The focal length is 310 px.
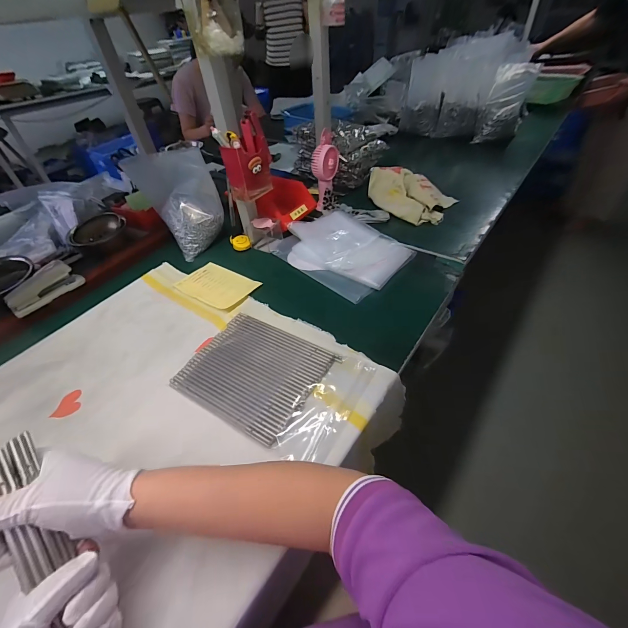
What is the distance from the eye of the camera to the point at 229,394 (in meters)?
0.441

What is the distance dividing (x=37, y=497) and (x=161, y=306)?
388 millimetres

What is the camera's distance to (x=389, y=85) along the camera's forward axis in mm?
1439

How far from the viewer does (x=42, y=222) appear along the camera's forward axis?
30.23 inches

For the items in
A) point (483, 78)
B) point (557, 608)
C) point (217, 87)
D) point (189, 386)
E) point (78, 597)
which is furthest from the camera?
point (483, 78)

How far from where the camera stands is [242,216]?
27.41 inches

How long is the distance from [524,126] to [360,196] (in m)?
0.946

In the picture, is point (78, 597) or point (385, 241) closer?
point (78, 597)

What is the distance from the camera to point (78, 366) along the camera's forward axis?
51.7 centimetres

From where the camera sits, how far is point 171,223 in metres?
0.707

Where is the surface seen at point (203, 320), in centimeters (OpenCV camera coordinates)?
(-19.8, 1.1, 56.0)

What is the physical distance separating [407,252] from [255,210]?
0.341m

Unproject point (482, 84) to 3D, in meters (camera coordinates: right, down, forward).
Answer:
(0.620, -0.843, 1.149)

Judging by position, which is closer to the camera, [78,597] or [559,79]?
[78,597]

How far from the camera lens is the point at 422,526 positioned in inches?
8.97

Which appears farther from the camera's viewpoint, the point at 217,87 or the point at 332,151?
the point at 332,151

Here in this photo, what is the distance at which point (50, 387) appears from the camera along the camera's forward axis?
0.489 meters

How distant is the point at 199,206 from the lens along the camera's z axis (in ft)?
2.230

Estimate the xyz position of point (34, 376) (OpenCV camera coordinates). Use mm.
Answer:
(-460, 103, 514)

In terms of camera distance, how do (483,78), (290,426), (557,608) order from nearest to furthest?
(557,608), (290,426), (483,78)

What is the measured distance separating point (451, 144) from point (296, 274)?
0.979 metres

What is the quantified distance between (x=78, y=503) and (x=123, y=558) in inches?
4.91

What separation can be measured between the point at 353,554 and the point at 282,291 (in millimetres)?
438
